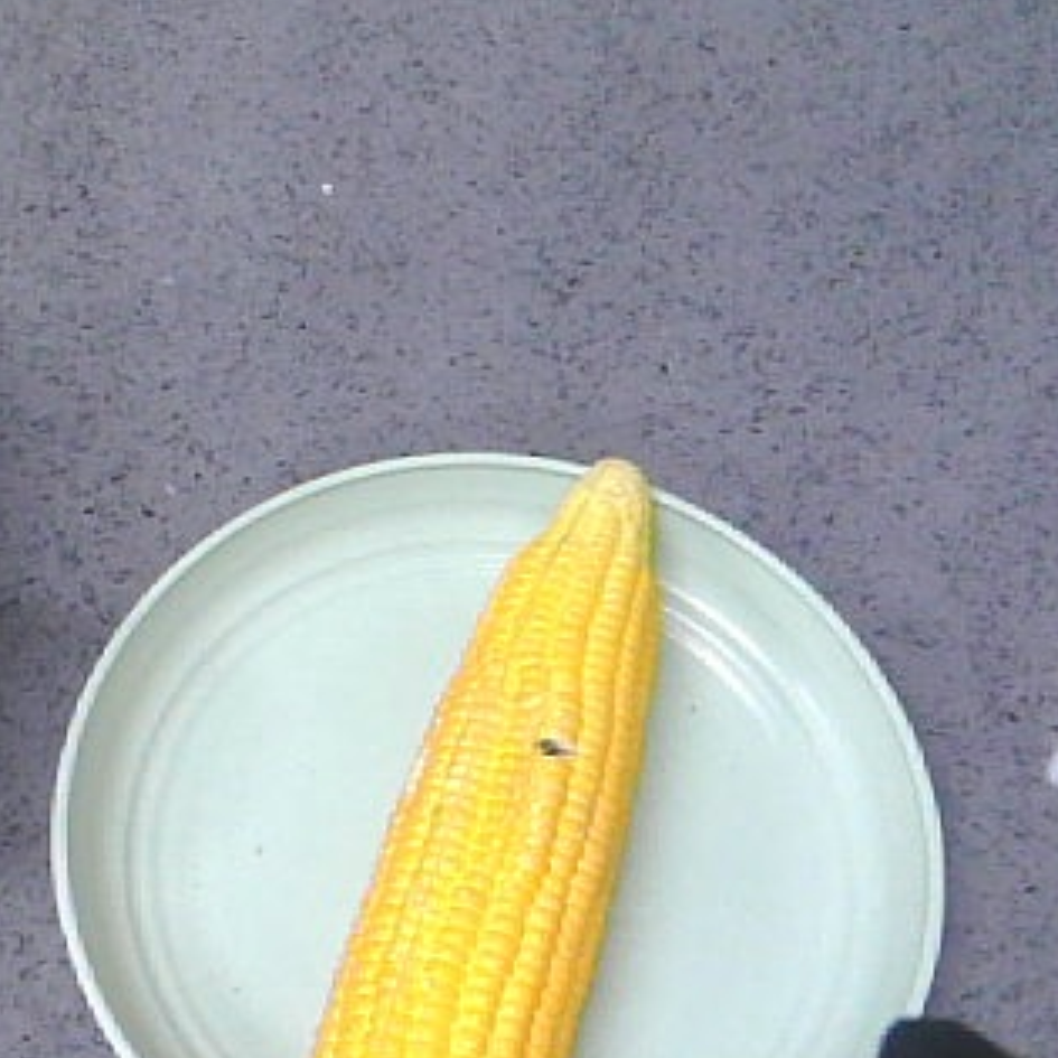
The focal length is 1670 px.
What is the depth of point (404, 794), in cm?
36.0
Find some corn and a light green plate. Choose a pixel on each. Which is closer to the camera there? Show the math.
Corn: pixel (448, 1032), depth ~ 32.3 cm
Light green plate: pixel (253, 707), depth ~ 39.8 cm
Depths: 32.3 < 39.8
Answer: corn
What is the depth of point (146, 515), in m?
0.438
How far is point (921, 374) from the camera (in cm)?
47.2
